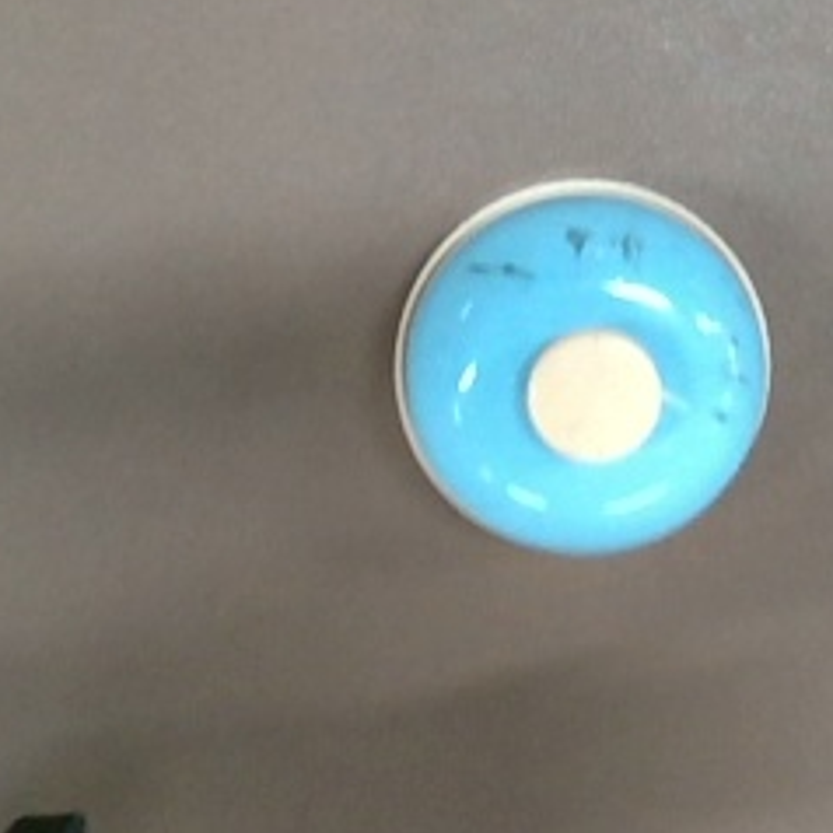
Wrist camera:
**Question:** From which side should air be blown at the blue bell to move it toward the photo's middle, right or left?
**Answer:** right

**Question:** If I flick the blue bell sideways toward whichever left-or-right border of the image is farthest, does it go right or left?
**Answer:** left

